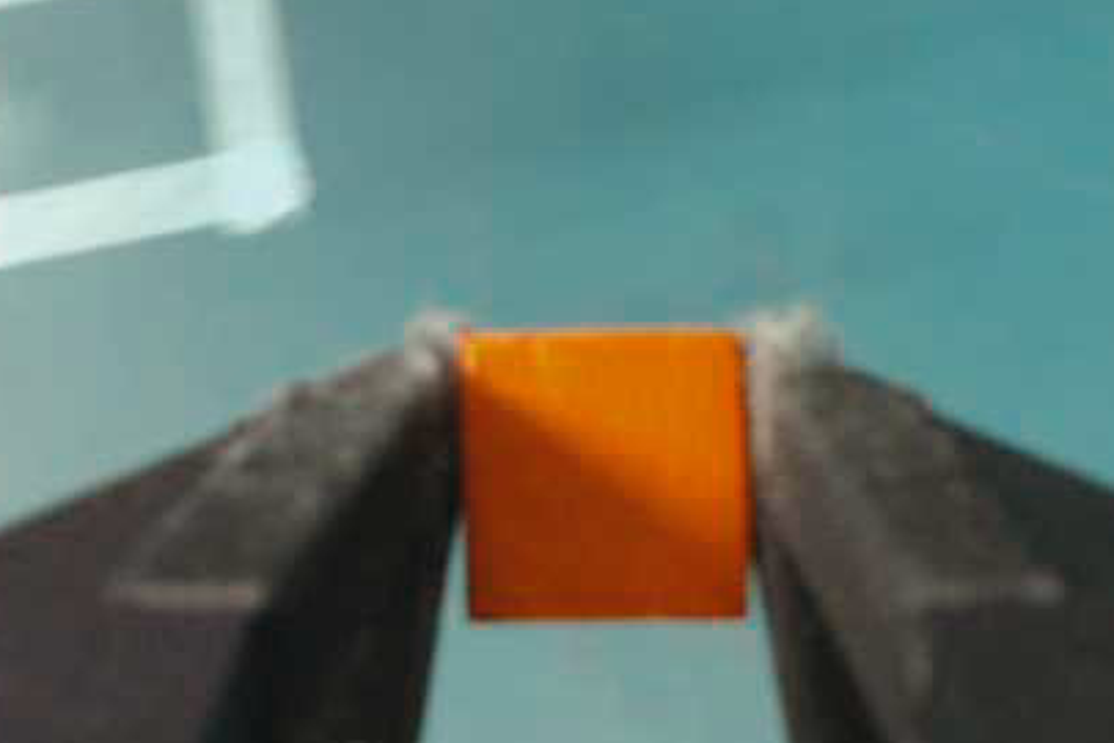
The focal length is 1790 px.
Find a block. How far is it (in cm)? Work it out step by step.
Pixel: (603, 474)
Endpoints: (602, 332), (606, 621)
Size in pixels = √((606 - 602)² + (621 - 332)²) = 289 px
True size ≈ 2.4 cm
Depth = focal length × true size / size in pixels = 1790 × 2.4 / 289 = 14.9 cm
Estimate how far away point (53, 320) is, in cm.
30.5
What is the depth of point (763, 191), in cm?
31.0
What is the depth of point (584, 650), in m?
0.299
